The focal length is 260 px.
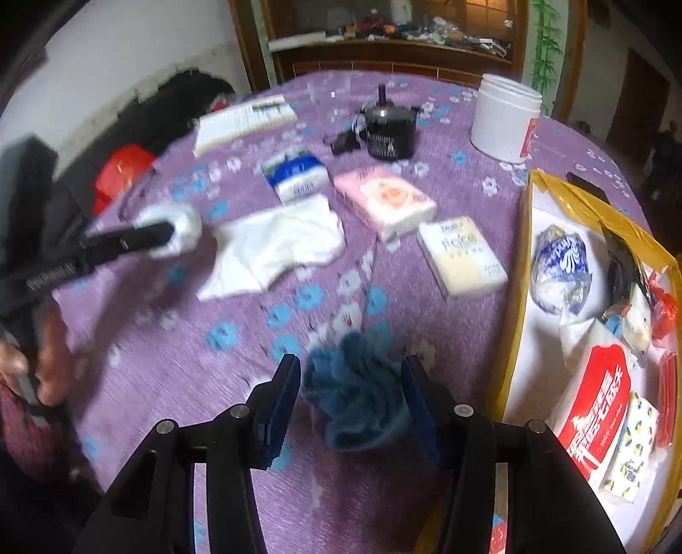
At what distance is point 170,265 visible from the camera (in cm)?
21.3

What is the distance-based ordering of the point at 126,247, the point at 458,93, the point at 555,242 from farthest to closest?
the point at 458,93 → the point at 555,242 → the point at 126,247

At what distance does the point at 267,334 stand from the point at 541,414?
188 mm

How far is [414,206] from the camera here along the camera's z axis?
18.9cm

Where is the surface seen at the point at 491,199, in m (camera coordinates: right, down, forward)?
(0.143, -0.094, 0.221)

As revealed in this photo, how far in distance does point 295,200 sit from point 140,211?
259 millimetres

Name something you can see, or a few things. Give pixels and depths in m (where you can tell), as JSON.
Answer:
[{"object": "crumpled blue cloth", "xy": [354, 388], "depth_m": 0.126}, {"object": "yellow box", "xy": [518, 273]}]

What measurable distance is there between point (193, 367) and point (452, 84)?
0.714 m

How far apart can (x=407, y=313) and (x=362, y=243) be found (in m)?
0.067

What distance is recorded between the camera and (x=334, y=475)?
115mm

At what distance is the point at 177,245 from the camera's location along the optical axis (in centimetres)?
15.3

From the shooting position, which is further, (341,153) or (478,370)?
(341,153)

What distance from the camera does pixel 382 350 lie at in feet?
0.521

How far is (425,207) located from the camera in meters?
0.192

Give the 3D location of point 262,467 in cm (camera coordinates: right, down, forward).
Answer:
(-2.6, 5.2, 6.4)

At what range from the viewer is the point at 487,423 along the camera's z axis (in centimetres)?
6.7

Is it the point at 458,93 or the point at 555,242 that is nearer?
the point at 555,242

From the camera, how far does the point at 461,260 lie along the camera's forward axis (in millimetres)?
165
